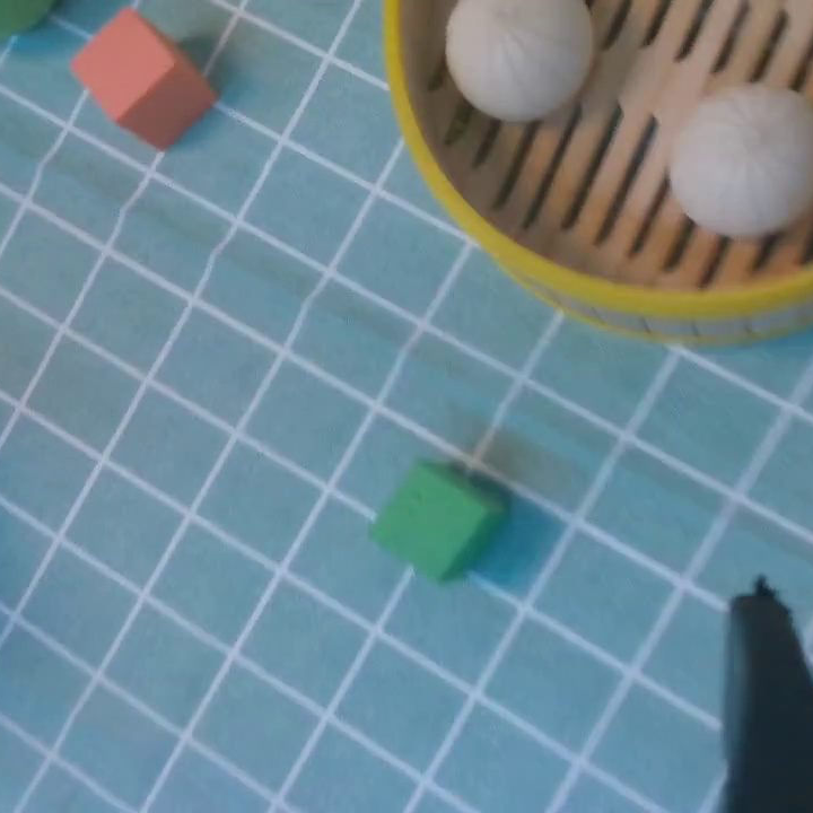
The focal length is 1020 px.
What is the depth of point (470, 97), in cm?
36.1
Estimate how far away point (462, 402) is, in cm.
41.6
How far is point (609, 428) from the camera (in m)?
0.398
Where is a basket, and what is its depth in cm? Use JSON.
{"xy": [681, 299], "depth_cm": 32.7}
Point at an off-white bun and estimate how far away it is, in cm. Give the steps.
Location: (750, 158)
Opposite edges: (749, 84), (749, 238)
Apparent size = 238 − 84 = 154 px
Physical size ≈ 4.9 cm
Depth = focal length × physical size / apparent size = 1020 × 4.9 / 154 = 32.5 cm
